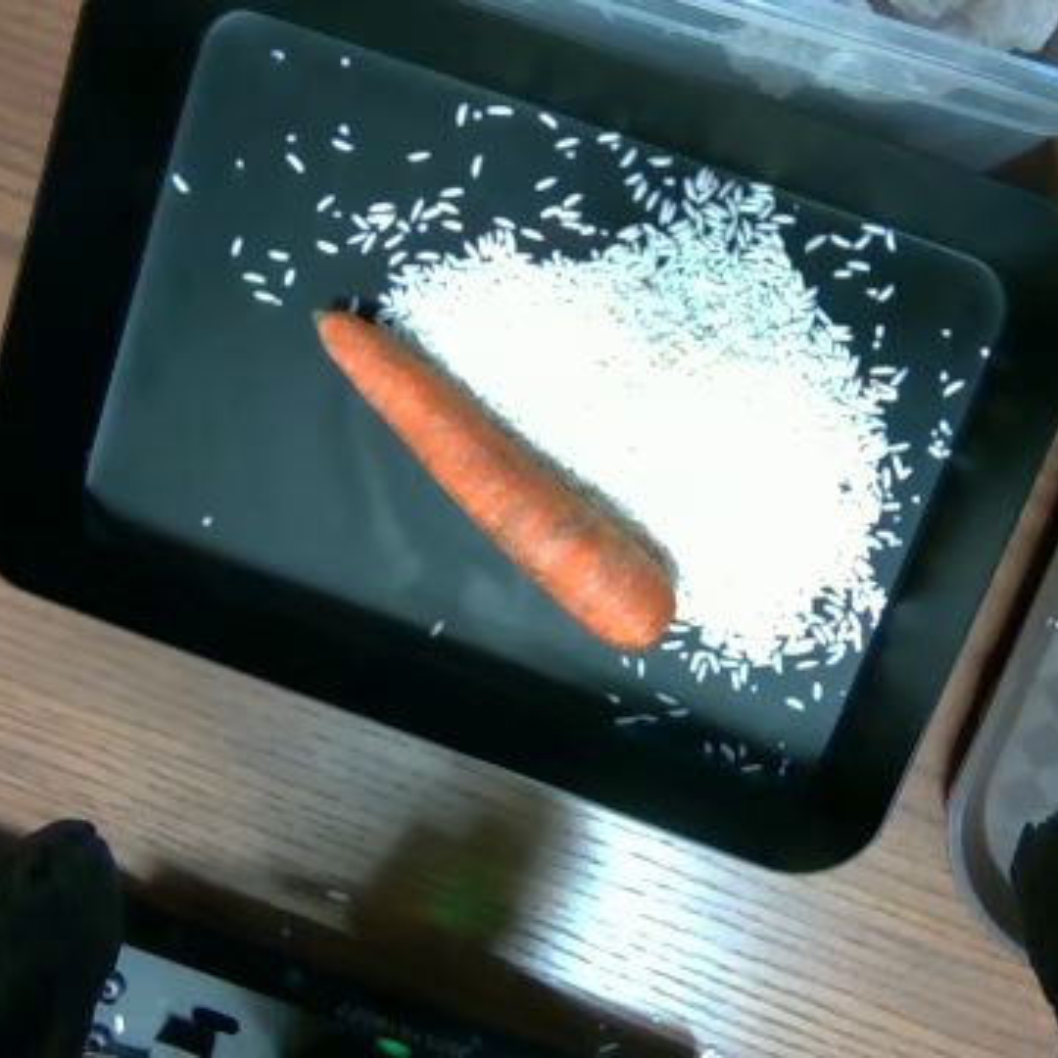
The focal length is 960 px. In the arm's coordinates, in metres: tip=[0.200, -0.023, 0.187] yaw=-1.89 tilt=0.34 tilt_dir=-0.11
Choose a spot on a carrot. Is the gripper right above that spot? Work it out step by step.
Carrot: at (583, 556)
Spot straight below the gripper: (601, 575)
Gap right in the image ≈ -0.005 m
Gap up in the image ≈ 0.006 m
Image right, in the arm's axes = (cos(yaw), sin(yaw)) = (cos(-1.89), sin(-1.89)) = (-0.314, -0.949)
Image up, in the arm's axes = (-sin(yaw), cos(yaw)) = (0.949, -0.314)
Move = gap right × image right + gap up × image up = -0.005 × (-0.314, -0.949) + 0.006 × (0.949, -0.314) = (0.007, 0.003) m
New position = tip + move = (0.200, -0.023) + (0.007, 0.003) = (0.207, -0.020) m
Distance to move = √(0.007² + 0.003²) = 0.008 m
Lined up (within 0.02 m)? 0.008 < 0.02, so yes
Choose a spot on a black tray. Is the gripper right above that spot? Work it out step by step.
Black tray: at (92, 533)
Spot straight below the gripper: (601, 575)
Gap right in the image ≈ -0.164 m
Gap up in the image ≈ 0.006 m
Image right, in the arm's axes = (cos(yaw), sin(yaw)) = (cos(-1.89), sin(-1.89)) = (-0.314, -0.949)
Image up, in the arm's axes = (-sin(yaw), cos(yaw)) = (0.949, -0.314)
Move = gap right × image right + gap up × image up = -0.164 × (-0.314, -0.949) + 0.006 × (0.949, -0.314) = (0.057, 0.154) m
New position = tip + move = (0.200, -0.023) + (0.057, 0.154) = (0.257, 0.131) m
Distance to move = √(0.057² + 0.154²) = 0.164 m
Lined up (within 0.02 m)? 0.164 ≥ 0.02, so no
